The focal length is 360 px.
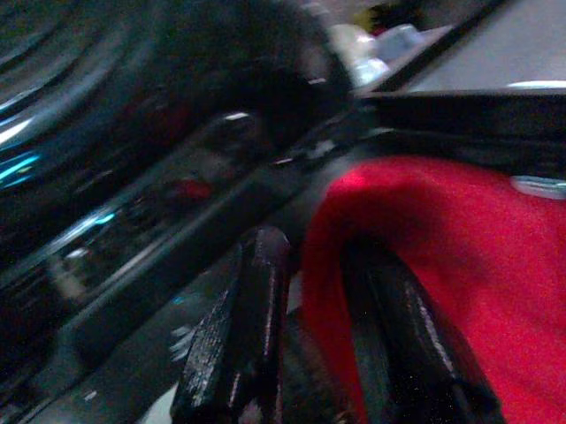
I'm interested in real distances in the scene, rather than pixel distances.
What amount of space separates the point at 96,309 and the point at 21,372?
70 millimetres

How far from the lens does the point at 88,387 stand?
314 millimetres

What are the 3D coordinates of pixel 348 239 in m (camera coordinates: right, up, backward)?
(0.016, -0.007, -0.091)

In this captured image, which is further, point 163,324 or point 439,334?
point 163,324

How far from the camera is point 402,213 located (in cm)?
9.0

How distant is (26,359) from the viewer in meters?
0.282

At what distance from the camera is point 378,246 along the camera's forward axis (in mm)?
84

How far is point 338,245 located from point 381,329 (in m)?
0.030

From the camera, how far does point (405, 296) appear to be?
68 mm

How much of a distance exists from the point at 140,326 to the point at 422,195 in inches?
12.06

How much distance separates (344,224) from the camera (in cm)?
9.2

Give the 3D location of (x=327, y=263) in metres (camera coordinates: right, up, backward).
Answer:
(0.011, -0.014, -0.097)

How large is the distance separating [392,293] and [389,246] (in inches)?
1.03

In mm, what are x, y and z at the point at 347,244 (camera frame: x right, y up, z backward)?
(15, -8, -90)

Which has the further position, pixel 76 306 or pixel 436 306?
pixel 76 306

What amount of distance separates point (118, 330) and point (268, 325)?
30.0cm

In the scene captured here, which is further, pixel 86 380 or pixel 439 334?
pixel 86 380

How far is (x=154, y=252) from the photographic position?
305 mm

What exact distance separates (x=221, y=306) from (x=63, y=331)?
29.0 cm

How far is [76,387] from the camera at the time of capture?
0.309m

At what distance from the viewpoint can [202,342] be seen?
0.209ft
